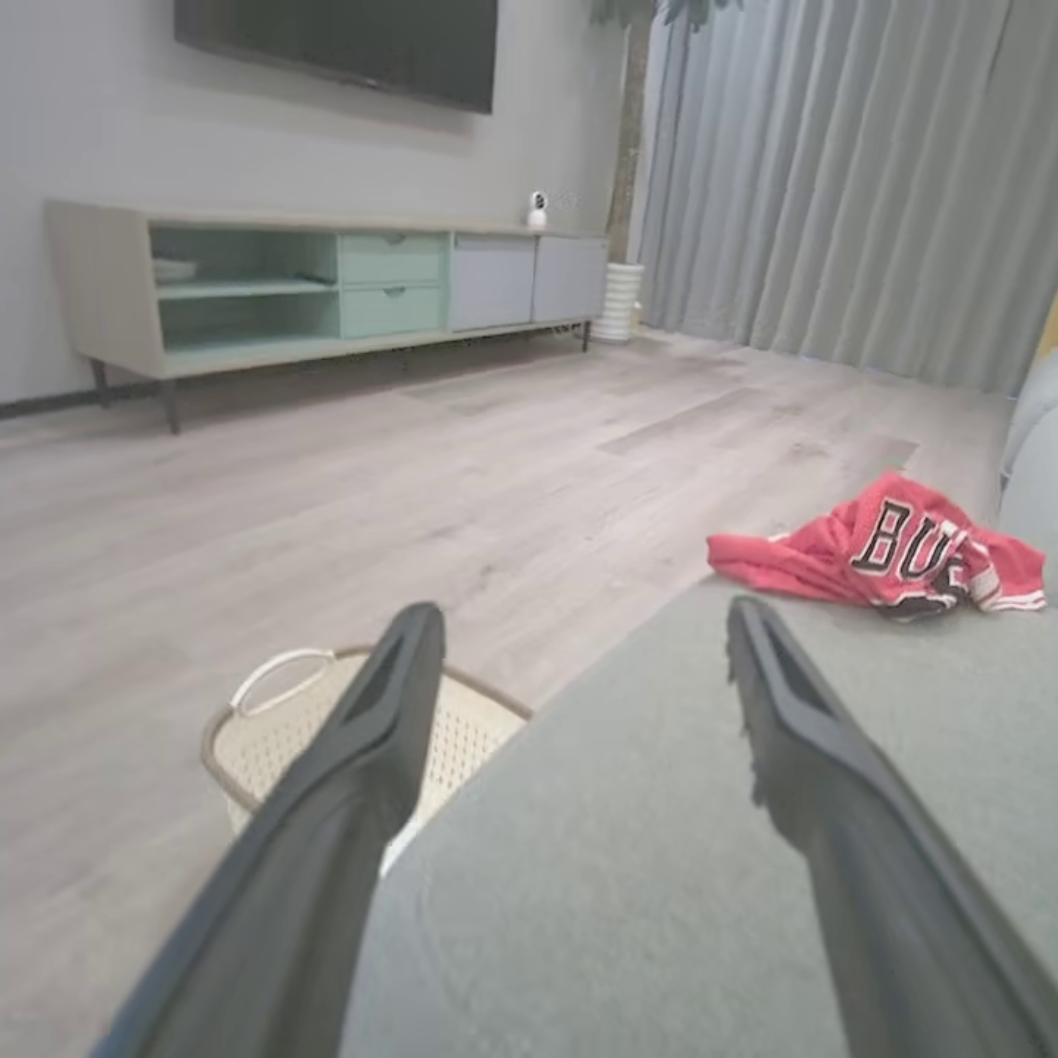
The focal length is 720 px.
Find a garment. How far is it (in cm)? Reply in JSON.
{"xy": [891, 553], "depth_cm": 46.3}
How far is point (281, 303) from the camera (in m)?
2.091
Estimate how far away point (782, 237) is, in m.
3.643
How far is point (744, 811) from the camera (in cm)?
31.0
